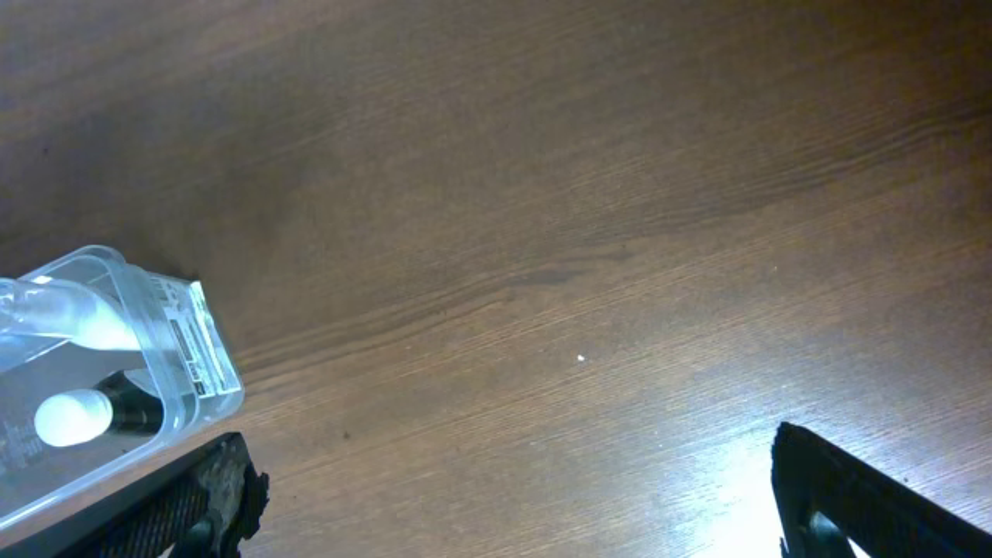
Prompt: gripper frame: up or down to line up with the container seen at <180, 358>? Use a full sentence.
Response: In the gripper's own frame, the vertical direction toward the container seen at <180, 358> is down.

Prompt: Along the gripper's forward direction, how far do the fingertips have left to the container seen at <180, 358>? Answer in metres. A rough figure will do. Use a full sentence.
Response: Depth-wise, along the approach, the container seen at <180, 358> lies in front of the fingers by 0.20m.

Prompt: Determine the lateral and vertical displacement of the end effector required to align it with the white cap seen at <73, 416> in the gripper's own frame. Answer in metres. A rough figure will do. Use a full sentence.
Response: Aligning the claw with the white cap seen at <73, 416> in the gripper's own frame takes 0.24m to the left and 0.12m down.

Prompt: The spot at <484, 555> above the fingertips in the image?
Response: No.

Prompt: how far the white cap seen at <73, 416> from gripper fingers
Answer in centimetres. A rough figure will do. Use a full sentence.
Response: From the fingertips, the distance to the white cap seen at <73, 416> comes to 30cm.

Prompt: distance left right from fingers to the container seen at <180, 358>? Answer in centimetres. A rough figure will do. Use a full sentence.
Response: The lateral offset of the container seen at <180, 358> from the gripper fingertips is 21cm to the left.

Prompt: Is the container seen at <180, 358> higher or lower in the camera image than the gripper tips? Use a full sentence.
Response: In the camera image, the container seen at <180, 358> appears higher than the gripper tips.

